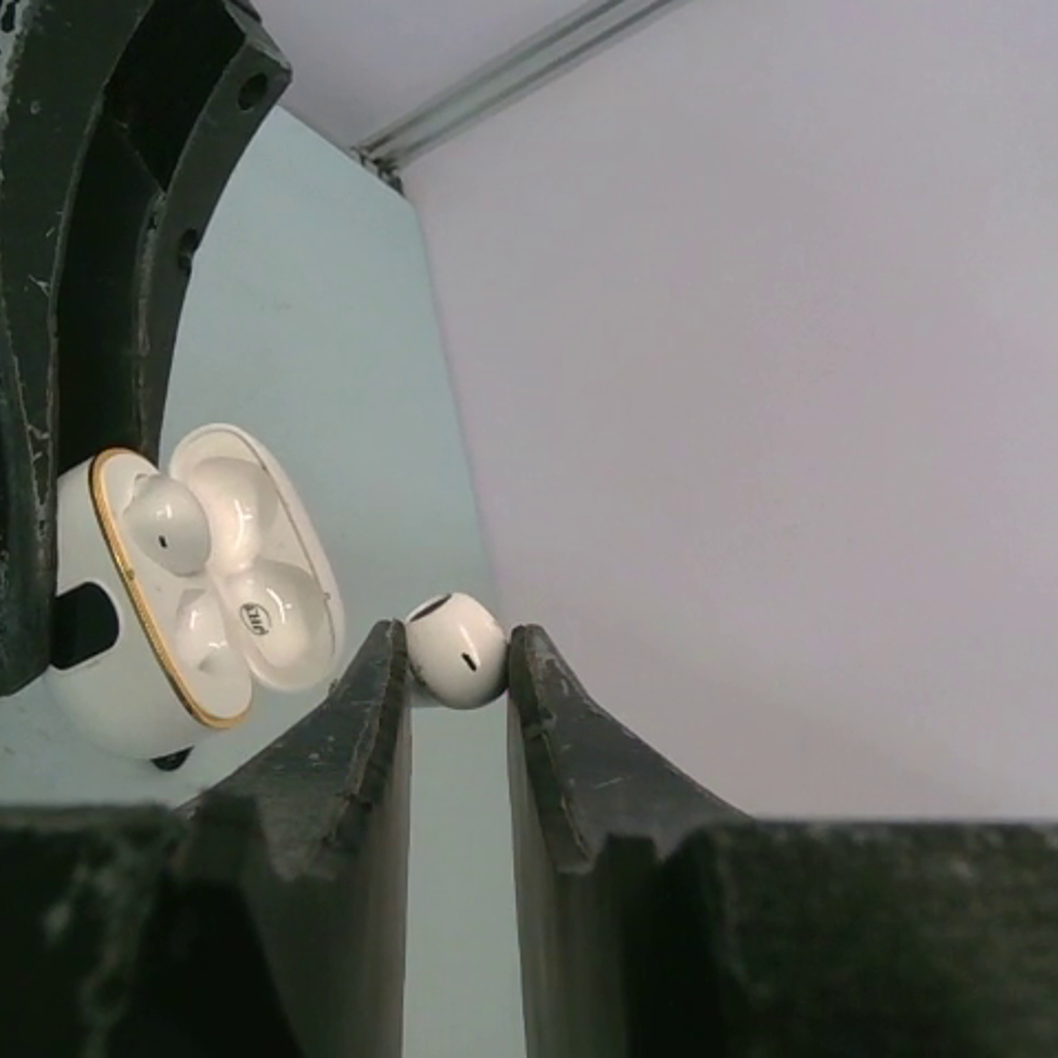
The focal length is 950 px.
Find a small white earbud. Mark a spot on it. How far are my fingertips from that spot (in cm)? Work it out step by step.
Where the fingertips would meet: at (459, 644), depth ≈ 14.9 cm
Small white earbud: at (452, 633), depth ≈ 14.0 cm
Ahead = object depth - fingertip depth = 14.0 - 14.9 = -0.9 cm
Right of the fingertips ≈ -0.1 cm
Down from the fingertips ≈ -0.3 cm
Distance = √(ahead² + right² + down²) = √((-0.9)² + (-0.1)² + (-0.3)²) = 1.0 cm
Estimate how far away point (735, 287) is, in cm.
77.7
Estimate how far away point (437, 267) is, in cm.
94.2
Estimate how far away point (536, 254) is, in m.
0.88
